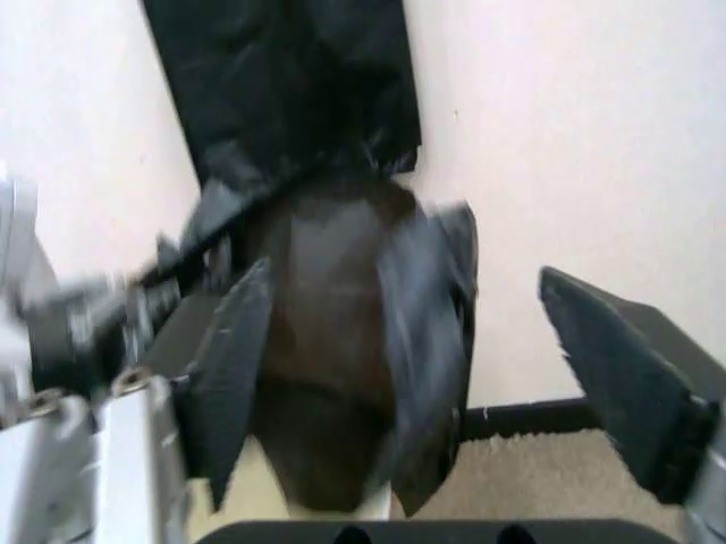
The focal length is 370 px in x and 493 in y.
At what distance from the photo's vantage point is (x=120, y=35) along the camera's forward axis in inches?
20.74

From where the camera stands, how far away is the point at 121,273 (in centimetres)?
67.5

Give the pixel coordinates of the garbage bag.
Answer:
(340, 340)

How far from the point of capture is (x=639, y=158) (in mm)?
472

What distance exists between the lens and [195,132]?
0.47 meters

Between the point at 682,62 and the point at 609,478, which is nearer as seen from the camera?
the point at 682,62

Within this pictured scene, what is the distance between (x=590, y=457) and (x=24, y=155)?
1.03m

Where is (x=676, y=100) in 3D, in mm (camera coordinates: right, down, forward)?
(385, -158, 443)

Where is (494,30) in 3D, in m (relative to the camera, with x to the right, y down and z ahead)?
(0.164, -0.225, 0.450)

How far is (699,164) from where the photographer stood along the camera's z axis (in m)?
0.46

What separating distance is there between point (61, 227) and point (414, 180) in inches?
25.22

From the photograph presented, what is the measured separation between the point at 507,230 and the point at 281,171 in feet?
1.09

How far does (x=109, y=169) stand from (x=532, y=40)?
2.147 ft

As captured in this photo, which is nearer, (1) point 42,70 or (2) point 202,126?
(2) point 202,126

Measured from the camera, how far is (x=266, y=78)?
471mm

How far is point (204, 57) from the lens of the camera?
1.471 ft

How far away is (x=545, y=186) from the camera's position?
504 millimetres
